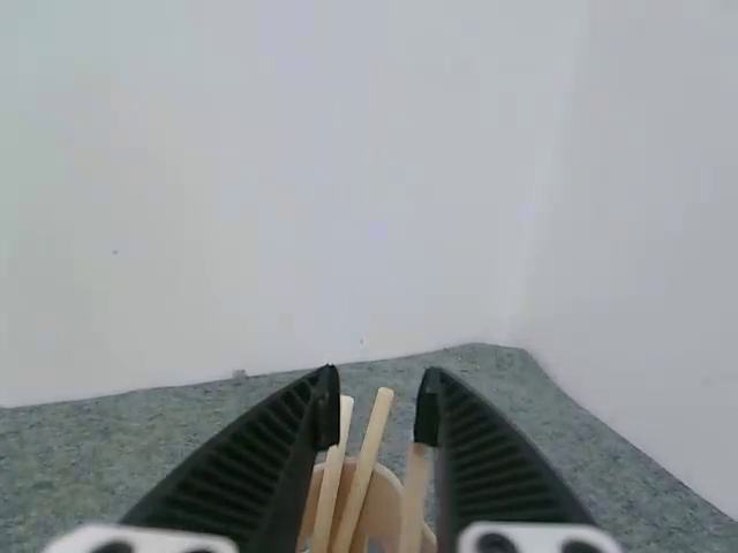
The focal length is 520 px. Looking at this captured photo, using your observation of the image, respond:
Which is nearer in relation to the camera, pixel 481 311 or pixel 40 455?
pixel 40 455

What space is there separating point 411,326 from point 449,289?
0.057 m

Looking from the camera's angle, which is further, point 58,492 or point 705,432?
point 705,432

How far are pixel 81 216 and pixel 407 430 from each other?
0.984 ft

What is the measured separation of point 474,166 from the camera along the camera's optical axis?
1.667ft

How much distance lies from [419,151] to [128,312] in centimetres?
28.4

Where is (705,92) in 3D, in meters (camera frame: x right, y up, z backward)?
(0.249, 0.141, -0.399)

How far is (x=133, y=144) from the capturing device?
0.375m

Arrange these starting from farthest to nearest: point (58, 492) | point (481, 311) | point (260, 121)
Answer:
point (481, 311) > point (260, 121) > point (58, 492)

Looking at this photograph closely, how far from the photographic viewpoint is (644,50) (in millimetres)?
434

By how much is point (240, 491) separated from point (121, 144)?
1.163ft

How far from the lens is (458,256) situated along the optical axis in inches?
21.56

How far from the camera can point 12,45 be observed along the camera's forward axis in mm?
323

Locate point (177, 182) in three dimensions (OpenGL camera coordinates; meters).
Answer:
(-0.155, 0.072, -0.398)

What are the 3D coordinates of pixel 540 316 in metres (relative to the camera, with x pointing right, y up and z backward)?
(0.176, -0.043, -0.570)

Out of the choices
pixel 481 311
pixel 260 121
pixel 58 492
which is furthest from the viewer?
pixel 481 311

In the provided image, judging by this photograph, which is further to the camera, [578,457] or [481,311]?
[481,311]

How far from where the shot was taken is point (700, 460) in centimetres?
42.0

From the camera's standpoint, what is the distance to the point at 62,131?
354 mm

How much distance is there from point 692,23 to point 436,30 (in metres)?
0.197

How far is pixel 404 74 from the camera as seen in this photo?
0.436 meters

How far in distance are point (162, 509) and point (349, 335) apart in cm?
45.1

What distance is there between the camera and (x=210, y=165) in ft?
1.321
